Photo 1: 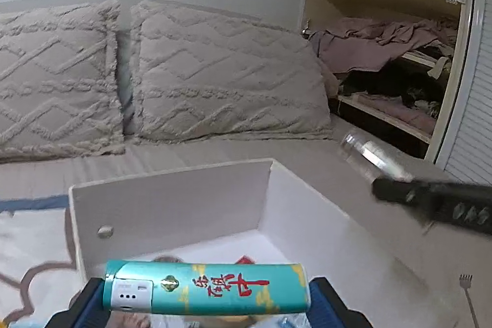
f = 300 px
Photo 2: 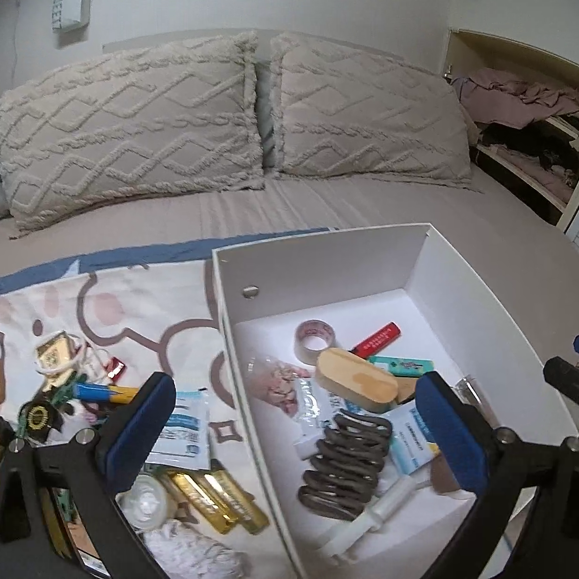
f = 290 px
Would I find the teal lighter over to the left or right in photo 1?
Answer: Left.
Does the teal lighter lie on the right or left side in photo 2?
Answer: Right.
